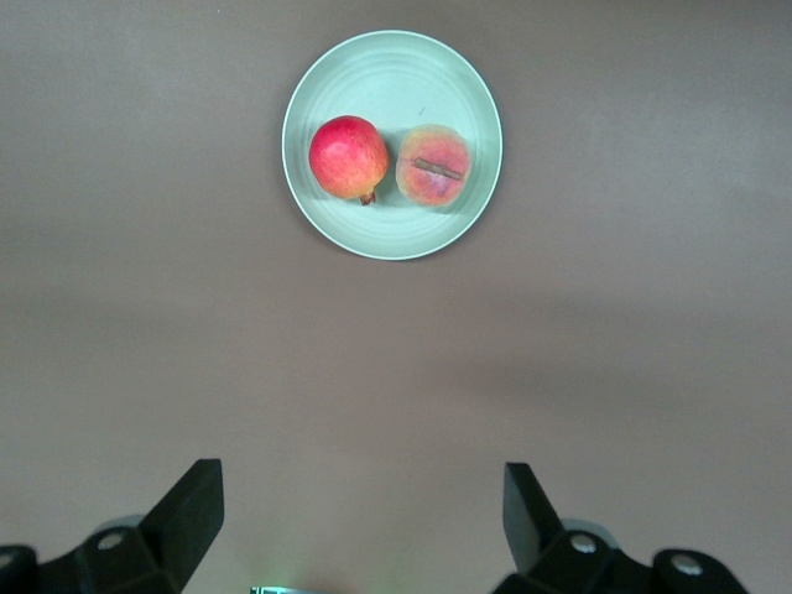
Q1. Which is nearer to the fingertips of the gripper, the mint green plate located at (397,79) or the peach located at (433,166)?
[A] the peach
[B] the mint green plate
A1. A

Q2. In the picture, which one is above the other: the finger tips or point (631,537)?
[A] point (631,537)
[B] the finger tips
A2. B

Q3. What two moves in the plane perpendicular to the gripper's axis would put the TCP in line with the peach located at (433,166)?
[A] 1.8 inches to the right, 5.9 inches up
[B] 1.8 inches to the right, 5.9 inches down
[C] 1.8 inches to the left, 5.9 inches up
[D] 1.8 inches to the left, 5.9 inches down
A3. A

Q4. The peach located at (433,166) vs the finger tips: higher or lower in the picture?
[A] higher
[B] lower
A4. A

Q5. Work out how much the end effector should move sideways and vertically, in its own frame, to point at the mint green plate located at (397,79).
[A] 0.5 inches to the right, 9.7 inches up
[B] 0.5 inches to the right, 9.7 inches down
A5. A

